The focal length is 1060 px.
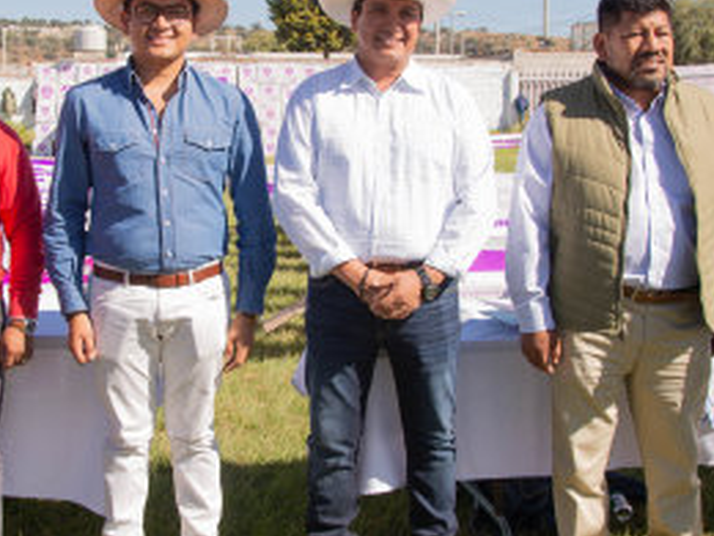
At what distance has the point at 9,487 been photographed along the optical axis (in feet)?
12.5

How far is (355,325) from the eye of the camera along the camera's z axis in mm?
3439

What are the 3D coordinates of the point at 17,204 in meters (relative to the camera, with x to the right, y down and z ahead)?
(-1.13, -0.21, 3.45)

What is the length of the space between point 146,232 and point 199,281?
9.4 inches

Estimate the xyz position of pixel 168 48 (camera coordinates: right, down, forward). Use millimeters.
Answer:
(-601, -702, 3343)

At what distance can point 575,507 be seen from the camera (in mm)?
3678

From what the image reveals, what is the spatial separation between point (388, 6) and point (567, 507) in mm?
1777

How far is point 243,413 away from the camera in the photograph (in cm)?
586

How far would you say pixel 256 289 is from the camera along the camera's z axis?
343 centimetres

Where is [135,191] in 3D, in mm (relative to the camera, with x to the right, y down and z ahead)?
(-700, -244, 3305)

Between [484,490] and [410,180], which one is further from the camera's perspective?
[484,490]

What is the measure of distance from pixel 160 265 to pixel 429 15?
1256 millimetres

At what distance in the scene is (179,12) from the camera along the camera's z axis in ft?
11.1

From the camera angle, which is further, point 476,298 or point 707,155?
point 476,298

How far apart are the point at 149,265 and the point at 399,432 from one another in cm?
112

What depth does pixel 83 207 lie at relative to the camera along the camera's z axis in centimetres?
343

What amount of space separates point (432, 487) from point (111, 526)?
109cm

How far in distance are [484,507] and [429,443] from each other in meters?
0.81

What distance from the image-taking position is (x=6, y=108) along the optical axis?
31382 mm

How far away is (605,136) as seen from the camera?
345 cm

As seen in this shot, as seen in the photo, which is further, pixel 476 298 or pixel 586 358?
pixel 476 298
